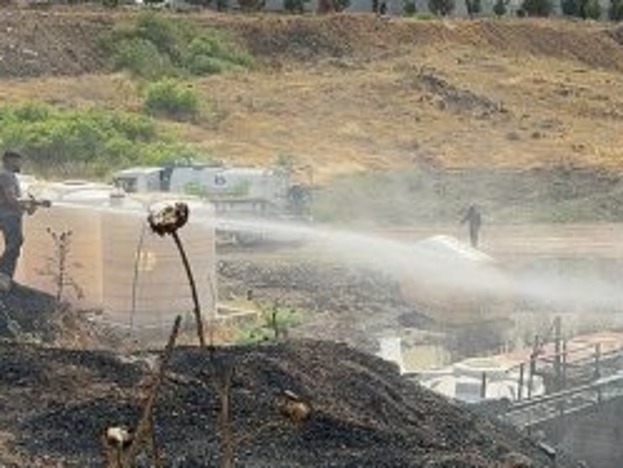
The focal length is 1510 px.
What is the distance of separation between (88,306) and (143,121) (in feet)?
82.1

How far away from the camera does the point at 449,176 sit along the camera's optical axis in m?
45.8

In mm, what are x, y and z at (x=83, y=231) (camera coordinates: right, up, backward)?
(-3125, 24, -21740)

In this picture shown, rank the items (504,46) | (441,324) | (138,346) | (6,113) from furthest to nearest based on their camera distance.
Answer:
1. (504,46)
2. (6,113)
3. (441,324)
4. (138,346)

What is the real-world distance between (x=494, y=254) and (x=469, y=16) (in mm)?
43170

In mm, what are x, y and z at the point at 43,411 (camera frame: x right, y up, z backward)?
(-2231, -1502, -13154)

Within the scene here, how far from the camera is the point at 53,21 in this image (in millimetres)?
60547

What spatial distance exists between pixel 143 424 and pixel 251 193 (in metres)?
31.4

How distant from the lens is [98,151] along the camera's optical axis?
4238 cm

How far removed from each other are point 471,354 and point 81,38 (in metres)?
35.6

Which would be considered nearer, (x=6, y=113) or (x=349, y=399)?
(x=349, y=399)

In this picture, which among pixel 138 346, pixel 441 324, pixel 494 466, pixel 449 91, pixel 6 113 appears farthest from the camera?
pixel 449 91

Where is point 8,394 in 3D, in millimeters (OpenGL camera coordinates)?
(-2621, -1409, -13720)

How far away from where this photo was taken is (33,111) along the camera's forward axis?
46.4m

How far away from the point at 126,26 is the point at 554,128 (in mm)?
17760

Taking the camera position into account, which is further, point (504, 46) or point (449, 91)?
point (504, 46)

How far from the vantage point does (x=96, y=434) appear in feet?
41.6

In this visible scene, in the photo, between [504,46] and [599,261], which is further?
[504,46]

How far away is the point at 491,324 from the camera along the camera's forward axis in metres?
29.7

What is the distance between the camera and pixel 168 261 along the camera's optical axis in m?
21.8

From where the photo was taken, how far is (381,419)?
14407 mm

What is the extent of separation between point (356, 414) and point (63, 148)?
29.1m

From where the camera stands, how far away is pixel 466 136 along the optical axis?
5159 cm
